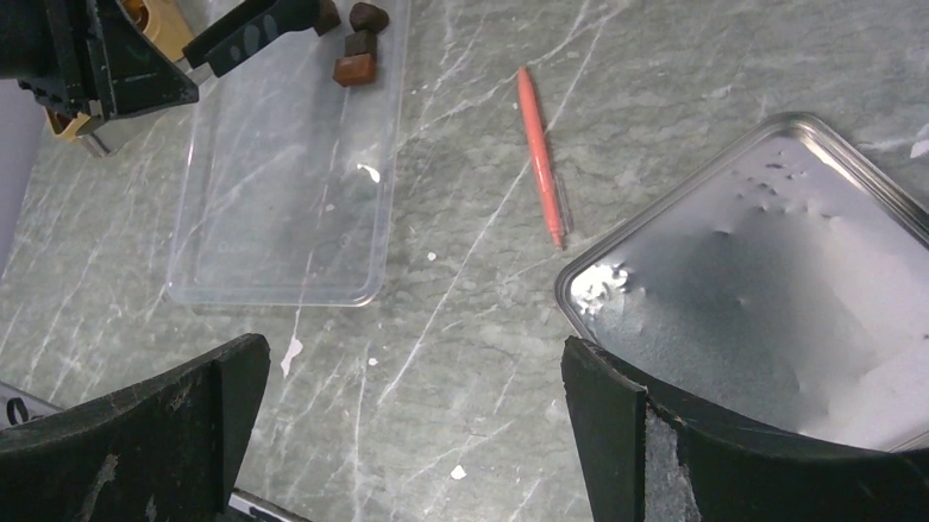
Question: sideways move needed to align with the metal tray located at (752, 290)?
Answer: Right by 19.4 cm

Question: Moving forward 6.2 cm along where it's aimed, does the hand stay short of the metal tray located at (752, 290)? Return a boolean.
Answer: True

